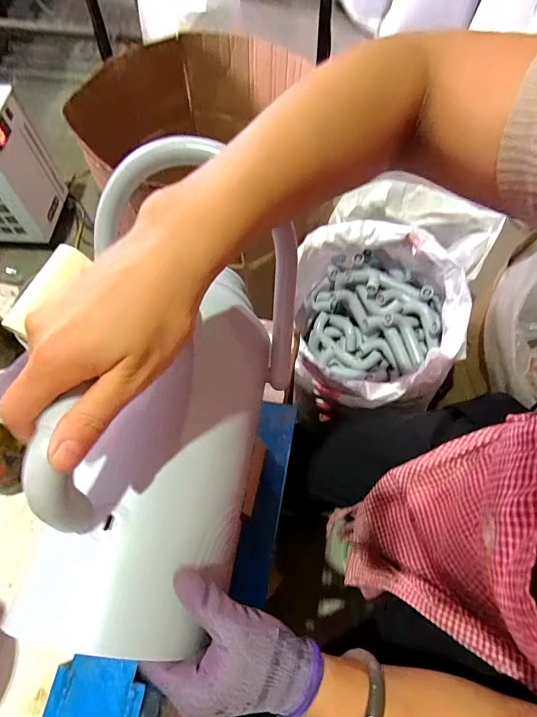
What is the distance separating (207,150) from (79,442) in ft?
0.846

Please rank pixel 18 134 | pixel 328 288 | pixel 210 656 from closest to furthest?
pixel 210 656 < pixel 328 288 < pixel 18 134

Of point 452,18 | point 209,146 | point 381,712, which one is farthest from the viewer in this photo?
point 452,18

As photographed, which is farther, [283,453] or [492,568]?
[283,453]

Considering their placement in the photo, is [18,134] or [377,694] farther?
[18,134]

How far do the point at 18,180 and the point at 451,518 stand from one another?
1714 millimetres

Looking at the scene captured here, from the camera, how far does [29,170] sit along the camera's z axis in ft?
5.013

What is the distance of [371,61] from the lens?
246mm

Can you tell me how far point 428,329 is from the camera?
0.854 meters

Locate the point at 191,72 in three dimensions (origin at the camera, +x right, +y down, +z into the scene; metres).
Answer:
(-0.236, -0.850, 1.327)

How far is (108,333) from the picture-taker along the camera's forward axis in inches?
8.04

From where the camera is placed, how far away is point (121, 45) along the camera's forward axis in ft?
6.230

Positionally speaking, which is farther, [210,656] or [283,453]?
[283,453]

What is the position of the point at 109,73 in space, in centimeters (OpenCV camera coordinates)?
(-44.3, -77.1, 121.1)

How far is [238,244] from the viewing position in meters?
0.233

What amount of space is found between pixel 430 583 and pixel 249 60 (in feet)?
4.562

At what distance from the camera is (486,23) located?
176.7cm

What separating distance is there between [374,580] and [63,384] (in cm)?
51.8

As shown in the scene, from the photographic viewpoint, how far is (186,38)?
1.259 m

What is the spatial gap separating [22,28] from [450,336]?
2469 millimetres

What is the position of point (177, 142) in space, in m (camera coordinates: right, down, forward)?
(-0.073, -0.166, 0.340)

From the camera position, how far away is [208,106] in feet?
4.620

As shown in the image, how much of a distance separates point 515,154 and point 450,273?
560 mm
